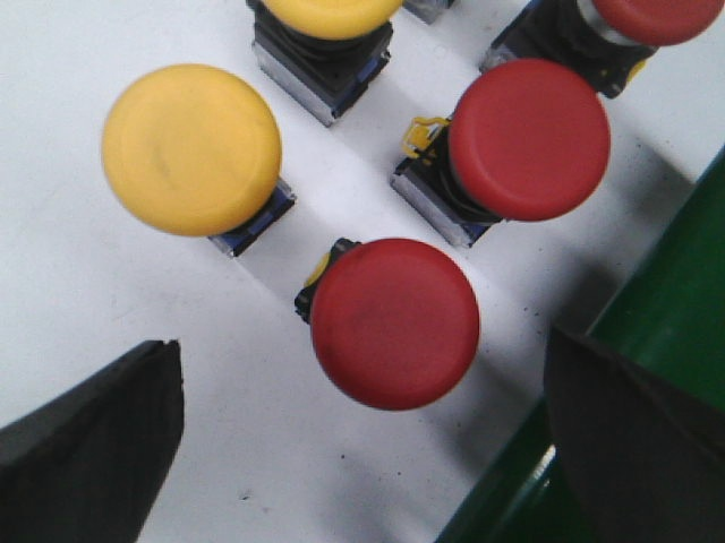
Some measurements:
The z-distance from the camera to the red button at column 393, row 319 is 12 cm.
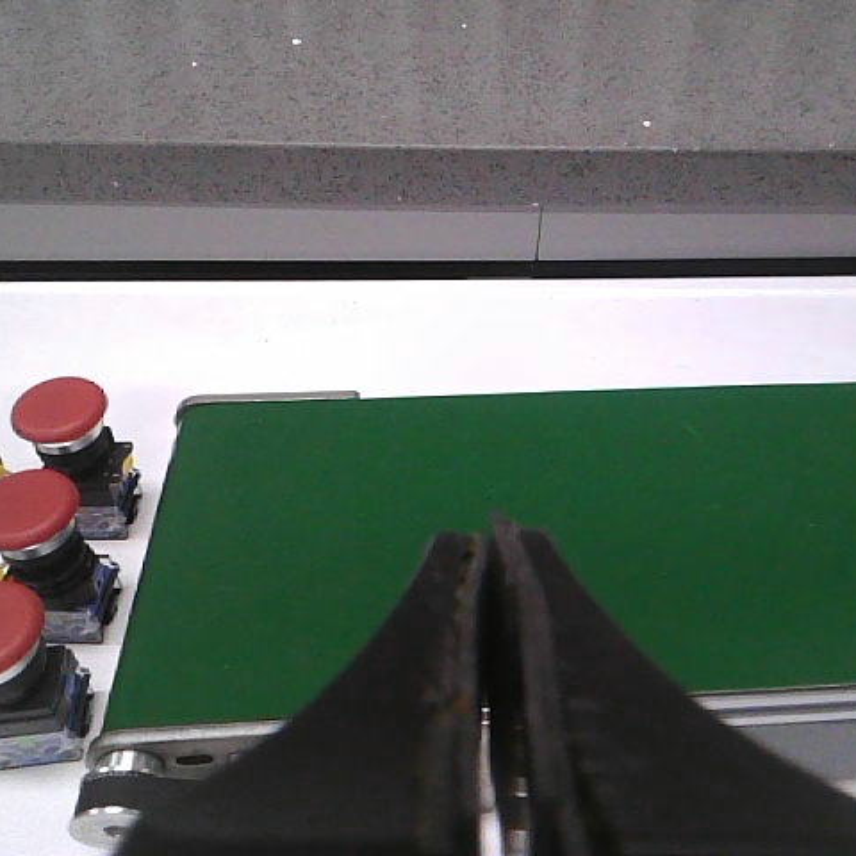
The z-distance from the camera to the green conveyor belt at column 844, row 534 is 34 cm.
